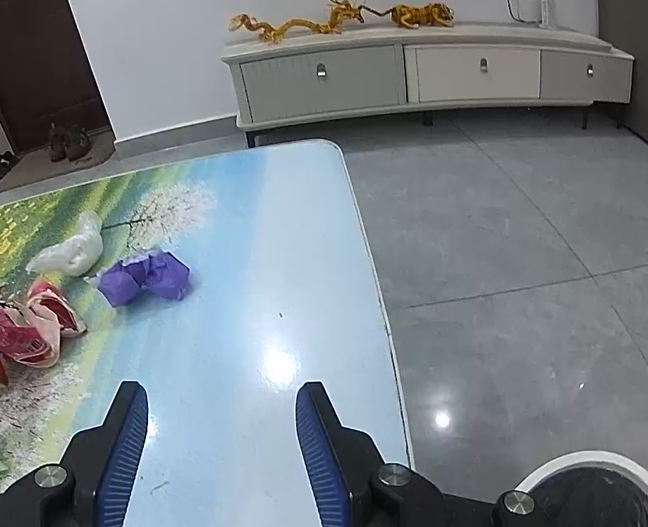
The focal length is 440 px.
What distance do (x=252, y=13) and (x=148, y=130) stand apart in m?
0.710

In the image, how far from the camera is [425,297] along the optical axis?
3.157 feet

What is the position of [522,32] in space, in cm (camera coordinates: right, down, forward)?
(87.8, -93.8, 148.6)

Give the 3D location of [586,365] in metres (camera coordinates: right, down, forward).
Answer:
(0.562, 0.195, 0.770)

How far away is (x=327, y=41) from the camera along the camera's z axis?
4.539 feet

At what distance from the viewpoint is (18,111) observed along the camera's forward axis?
2.096m

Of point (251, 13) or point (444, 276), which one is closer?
point (444, 276)

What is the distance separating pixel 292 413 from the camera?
0.229 metres

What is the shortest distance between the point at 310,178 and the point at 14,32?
255.4 cm

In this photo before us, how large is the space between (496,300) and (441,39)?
100.9 centimetres

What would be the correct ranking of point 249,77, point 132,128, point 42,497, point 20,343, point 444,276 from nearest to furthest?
point 42,497 → point 20,343 → point 444,276 → point 249,77 → point 132,128

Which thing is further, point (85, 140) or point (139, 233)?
point (85, 140)

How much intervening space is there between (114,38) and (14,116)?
1.232 metres

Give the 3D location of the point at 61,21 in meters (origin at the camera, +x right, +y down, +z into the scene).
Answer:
(-1.374, -1.412, 1.834)

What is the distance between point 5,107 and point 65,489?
295.1 centimetres

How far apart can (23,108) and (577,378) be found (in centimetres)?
295.2

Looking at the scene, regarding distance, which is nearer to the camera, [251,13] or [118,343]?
[118,343]

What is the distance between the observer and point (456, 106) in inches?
62.41

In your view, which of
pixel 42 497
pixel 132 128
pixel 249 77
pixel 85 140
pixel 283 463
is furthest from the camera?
pixel 85 140

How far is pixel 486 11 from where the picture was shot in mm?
1605

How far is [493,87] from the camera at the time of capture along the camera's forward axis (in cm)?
154.5

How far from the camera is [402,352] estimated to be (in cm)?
84.4

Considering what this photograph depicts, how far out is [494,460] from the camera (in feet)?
2.106
